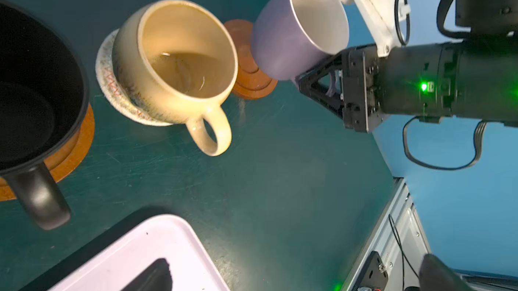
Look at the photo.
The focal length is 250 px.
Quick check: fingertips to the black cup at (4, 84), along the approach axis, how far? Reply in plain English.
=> Close to 4.9 in.
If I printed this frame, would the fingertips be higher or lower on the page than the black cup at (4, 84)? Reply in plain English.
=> In the frame, the fingertips appear lower than the black cup at (4, 84).
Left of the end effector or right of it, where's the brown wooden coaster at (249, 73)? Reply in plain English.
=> The answer is left.
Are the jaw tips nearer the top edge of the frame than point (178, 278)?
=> Yes.
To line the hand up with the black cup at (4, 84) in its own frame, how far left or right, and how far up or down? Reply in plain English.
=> You'd move 8.7 in left and 1.1 in up.
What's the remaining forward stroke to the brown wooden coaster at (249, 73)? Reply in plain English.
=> The brown wooden coaster at (249, 73): 11.1 in.
